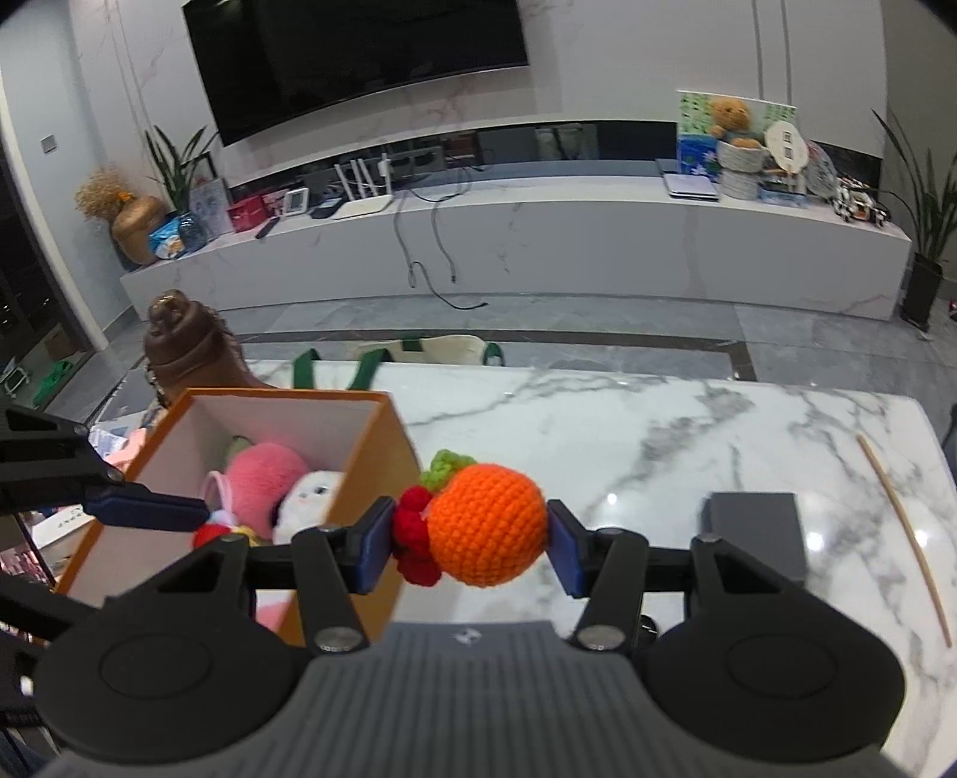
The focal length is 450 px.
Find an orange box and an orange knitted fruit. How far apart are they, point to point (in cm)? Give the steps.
Orange box: pixel (137, 555), depth ≈ 28.6 cm
Orange knitted fruit: pixel (486, 519), depth ≈ 11.9 cm
Gap across the image ≈ 30.1 cm
Depth gap = 28.6 − 11.9 = 16.7 cm
Straight-line distance = √(gap across the image² + depth gap²) = √(30.1² + 16.7²) = 34.4 cm
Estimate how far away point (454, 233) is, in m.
1.292
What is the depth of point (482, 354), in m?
0.642
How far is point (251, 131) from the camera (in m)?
1.318
